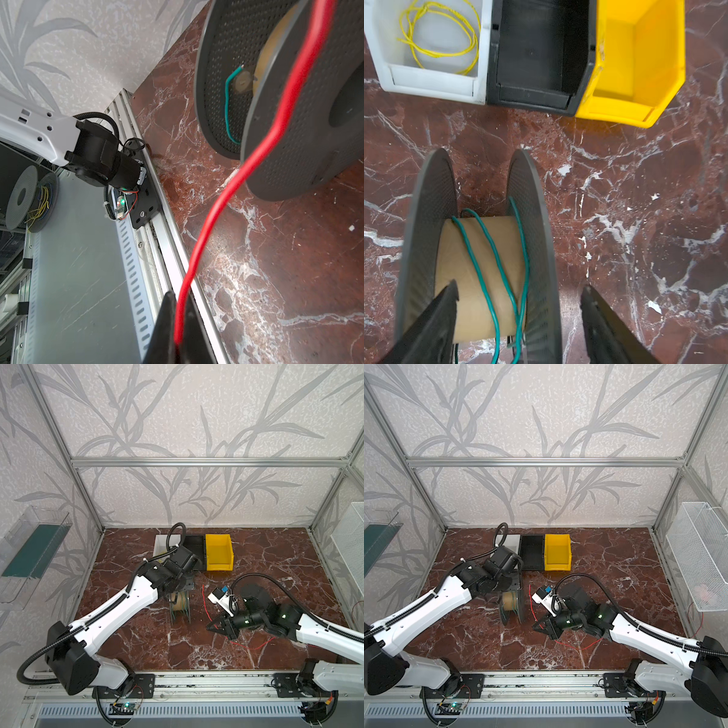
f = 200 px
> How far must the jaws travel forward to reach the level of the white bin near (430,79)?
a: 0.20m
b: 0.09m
a
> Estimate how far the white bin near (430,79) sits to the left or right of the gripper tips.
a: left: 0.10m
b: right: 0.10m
a
